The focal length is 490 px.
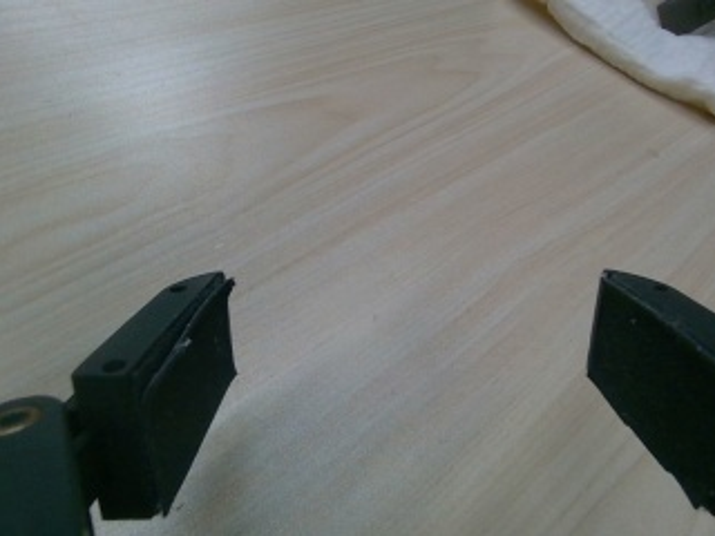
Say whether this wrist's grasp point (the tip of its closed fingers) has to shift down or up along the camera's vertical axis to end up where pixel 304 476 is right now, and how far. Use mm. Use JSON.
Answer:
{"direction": "down", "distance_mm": 46}

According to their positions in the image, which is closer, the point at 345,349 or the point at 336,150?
the point at 345,349

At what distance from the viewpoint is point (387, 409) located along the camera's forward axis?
0.453 ft

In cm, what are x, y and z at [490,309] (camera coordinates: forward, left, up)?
(16.4, -4.5, -1.4)

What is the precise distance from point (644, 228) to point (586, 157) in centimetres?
4.3

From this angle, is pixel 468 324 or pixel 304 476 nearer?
pixel 304 476

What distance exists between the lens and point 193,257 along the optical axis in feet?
0.512

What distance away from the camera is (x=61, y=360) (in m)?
0.131

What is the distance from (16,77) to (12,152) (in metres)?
0.043

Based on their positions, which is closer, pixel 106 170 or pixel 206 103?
pixel 106 170

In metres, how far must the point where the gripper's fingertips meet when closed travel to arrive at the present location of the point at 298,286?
0.053

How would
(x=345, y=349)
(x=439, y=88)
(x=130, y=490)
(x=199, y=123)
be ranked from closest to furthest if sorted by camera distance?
(x=130, y=490) → (x=345, y=349) → (x=199, y=123) → (x=439, y=88)

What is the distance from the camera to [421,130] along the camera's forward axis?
0.212 meters

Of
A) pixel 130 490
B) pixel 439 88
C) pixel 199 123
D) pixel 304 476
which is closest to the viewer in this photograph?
pixel 130 490

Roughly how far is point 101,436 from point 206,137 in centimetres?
14.4

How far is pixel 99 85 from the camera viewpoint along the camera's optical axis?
0.635ft

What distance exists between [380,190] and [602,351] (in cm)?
11.1

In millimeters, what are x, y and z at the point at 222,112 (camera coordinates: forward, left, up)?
(197, 55, 63)

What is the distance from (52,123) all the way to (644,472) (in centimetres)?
22.9

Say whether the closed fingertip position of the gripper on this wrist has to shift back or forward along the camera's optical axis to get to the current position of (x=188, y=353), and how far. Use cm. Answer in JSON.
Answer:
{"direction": "back", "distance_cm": 3.4}

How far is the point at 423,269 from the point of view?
0.554 ft

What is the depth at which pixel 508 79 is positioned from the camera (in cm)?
24.9

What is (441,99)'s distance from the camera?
22.8 centimetres

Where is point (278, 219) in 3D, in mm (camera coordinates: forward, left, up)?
(171, 28, 17)

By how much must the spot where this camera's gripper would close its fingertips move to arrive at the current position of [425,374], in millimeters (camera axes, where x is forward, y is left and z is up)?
(33, -9, -24)

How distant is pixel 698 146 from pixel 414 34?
0.158 metres

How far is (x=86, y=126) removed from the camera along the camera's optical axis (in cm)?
18.0
